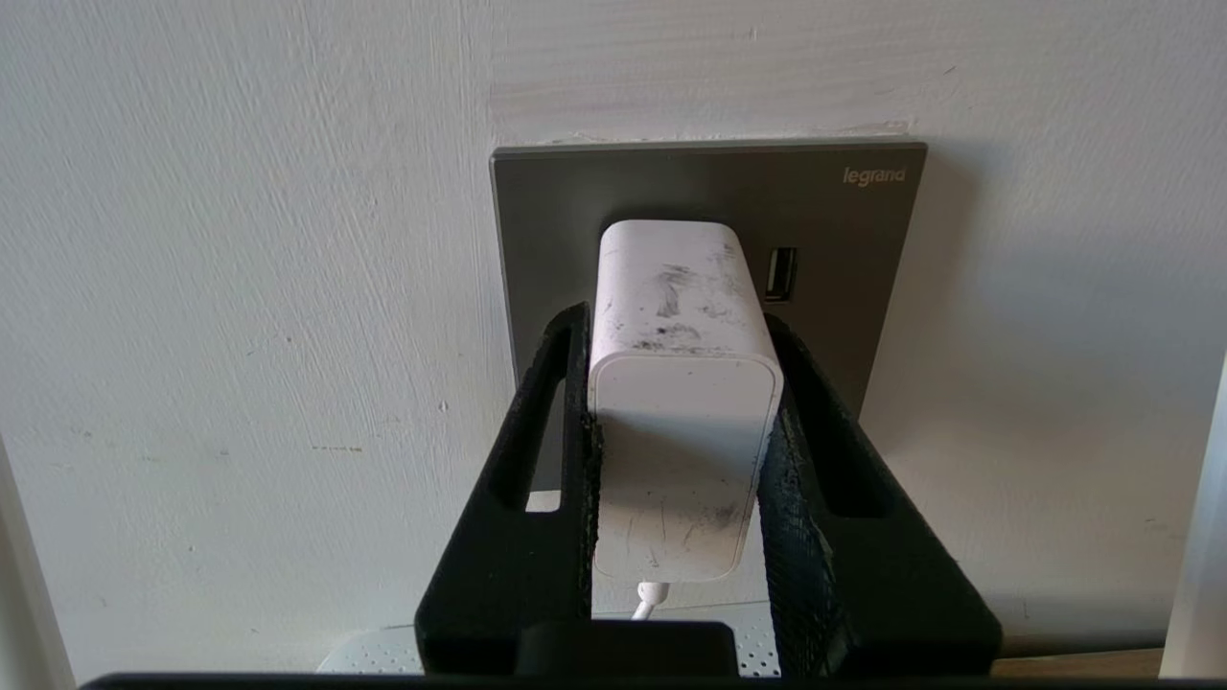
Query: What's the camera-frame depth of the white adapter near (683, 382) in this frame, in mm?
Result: Depth: 95 millimetres.
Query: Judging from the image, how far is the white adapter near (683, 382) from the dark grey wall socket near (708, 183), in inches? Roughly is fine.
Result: roughly 2 inches
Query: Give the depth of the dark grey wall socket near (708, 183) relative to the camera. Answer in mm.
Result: Somewhere near 126 millimetres.
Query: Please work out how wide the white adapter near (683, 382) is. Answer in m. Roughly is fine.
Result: Somewhere near 0.03 metres.
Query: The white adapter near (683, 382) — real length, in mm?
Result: Around 70 millimetres, longest side.
